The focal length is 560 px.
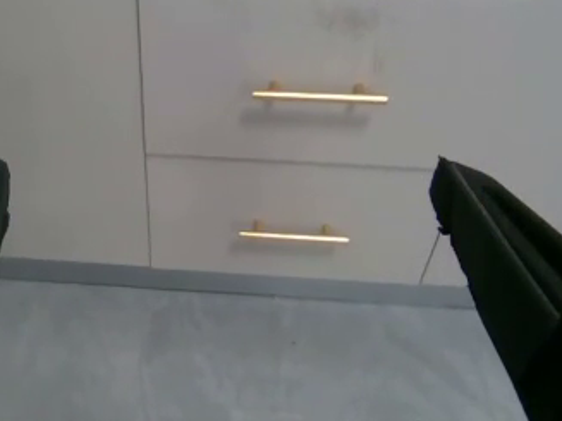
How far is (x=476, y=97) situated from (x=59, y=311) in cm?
67.2

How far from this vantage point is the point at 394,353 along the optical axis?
88.3 centimetres

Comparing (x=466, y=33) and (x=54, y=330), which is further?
(x=54, y=330)

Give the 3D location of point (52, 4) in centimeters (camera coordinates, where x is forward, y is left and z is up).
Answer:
(55.5, 24.2, 21.9)

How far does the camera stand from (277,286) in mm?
914

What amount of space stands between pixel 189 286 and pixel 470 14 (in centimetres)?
56.8

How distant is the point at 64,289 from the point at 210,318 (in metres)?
0.252

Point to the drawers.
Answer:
(325, 54)

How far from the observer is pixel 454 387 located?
852 millimetres

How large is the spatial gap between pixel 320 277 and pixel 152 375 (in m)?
0.283

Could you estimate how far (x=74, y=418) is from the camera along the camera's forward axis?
2.436 ft

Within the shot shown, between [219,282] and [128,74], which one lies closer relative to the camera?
[128,74]

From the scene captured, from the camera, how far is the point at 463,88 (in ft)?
2.123

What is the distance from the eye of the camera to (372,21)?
0.589 meters

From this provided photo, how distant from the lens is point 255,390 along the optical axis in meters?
0.807

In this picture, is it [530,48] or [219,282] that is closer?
[530,48]

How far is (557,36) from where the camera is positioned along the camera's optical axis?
61.7cm

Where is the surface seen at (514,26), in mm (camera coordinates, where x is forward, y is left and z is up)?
(606, -232, 187)
